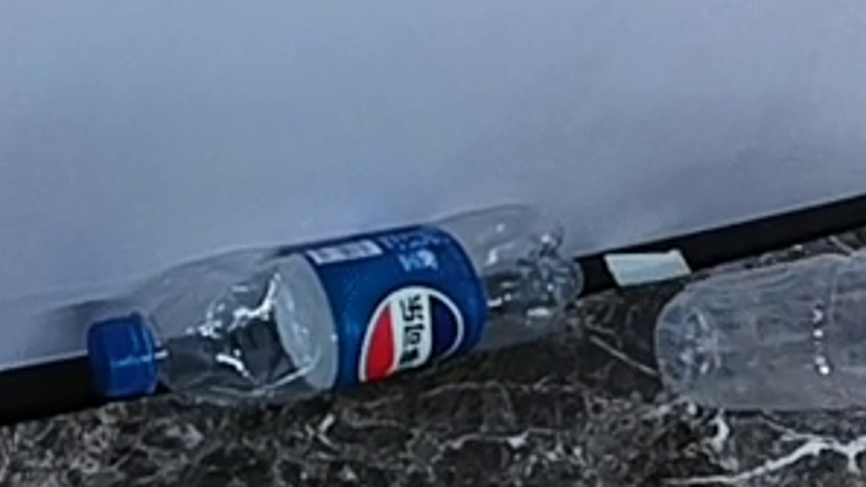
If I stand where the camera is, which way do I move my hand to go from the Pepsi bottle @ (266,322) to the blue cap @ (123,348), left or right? Left
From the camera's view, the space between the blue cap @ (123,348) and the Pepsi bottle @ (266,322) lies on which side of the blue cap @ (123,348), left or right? Right
